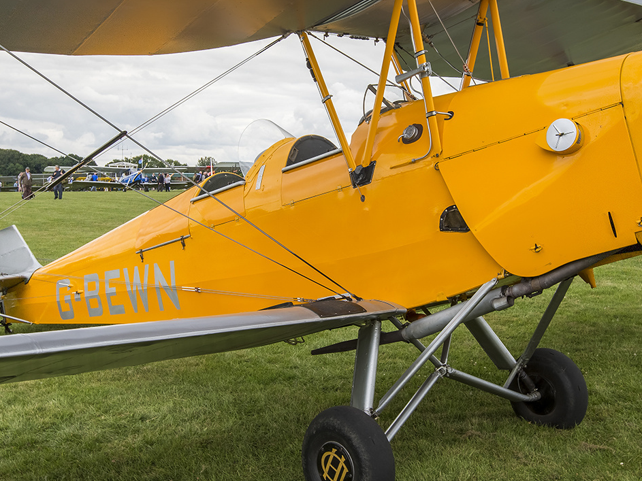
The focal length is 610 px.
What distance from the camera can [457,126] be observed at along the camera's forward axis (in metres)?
3.38

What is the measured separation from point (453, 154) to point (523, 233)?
21.9 inches

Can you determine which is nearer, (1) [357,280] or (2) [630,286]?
(1) [357,280]

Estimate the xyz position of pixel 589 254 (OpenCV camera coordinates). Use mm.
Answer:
(1308, 65, 3091)

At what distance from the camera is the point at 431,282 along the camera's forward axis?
138 inches

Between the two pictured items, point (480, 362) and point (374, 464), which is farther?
point (480, 362)

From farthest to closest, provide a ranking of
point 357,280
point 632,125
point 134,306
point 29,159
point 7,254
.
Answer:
point 29,159
point 7,254
point 134,306
point 357,280
point 632,125

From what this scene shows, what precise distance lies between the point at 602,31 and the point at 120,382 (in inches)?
198

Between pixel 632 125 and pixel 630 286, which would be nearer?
pixel 632 125

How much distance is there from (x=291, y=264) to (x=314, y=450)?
1.25 metres

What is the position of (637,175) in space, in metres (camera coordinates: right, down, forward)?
(1.45, -0.30, 2.92)

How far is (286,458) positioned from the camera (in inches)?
146

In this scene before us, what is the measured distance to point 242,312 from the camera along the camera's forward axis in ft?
13.7

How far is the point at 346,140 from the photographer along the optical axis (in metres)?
3.78

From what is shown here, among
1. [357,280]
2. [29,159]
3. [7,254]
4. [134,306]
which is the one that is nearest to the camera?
[357,280]

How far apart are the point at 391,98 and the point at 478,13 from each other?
0.79 m

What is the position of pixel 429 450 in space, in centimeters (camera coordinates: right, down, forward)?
(65, 127, 379)

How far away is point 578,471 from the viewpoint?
3.51 meters

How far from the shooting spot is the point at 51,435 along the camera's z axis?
4052mm

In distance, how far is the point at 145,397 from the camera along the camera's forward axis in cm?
481

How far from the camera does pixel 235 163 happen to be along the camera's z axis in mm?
4682

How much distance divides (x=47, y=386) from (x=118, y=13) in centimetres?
309

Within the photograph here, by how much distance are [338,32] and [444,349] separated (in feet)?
7.78
